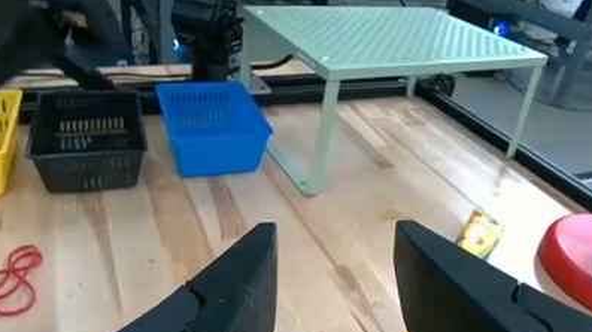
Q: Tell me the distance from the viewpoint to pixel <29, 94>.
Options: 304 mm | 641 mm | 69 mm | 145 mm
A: 641 mm
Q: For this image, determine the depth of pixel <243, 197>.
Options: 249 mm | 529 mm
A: 529 mm
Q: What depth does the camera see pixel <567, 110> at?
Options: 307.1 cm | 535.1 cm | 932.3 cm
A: 307.1 cm
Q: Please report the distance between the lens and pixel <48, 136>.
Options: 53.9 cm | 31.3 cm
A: 53.9 cm
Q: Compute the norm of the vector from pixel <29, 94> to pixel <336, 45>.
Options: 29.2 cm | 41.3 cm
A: 41.3 cm
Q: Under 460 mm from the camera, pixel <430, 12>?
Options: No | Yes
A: No
